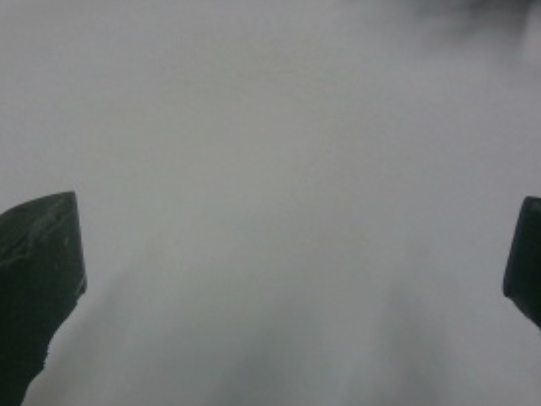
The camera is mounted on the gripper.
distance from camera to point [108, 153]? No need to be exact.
Approx. 21 cm.
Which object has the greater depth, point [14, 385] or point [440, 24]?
Point [440, 24].
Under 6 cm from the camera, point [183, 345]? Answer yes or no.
No.
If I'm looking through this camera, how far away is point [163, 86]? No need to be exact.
Approx. 25 cm.
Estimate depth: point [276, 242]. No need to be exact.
Approx. 17 cm.
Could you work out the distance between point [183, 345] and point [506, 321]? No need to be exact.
Approx. 11 cm.
